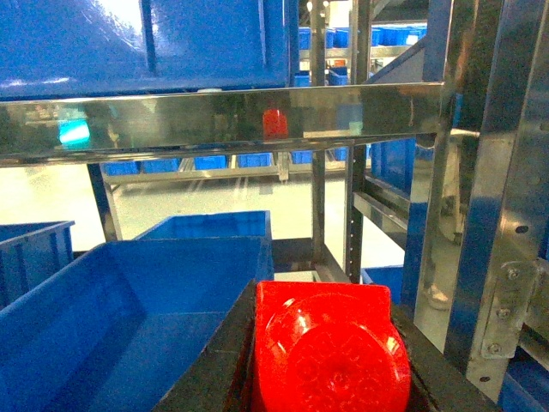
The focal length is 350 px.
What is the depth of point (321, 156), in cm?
101.6
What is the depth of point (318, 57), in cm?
95.0
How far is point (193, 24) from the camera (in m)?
0.294
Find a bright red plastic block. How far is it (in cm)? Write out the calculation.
Position in the image: (330, 351)
Edges: (255, 346), (405, 350)
Size in the image = sqrt((405 - 255)^2 + (350 - 346)^2) = 150 px
Real size ≈ 2.9 cm
Distance from the camera = focal length * real size / size in the image = 350 * 2.9 / 150 = 6.8 cm
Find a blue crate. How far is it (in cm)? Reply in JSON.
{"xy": [35, 249], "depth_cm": 93.6}
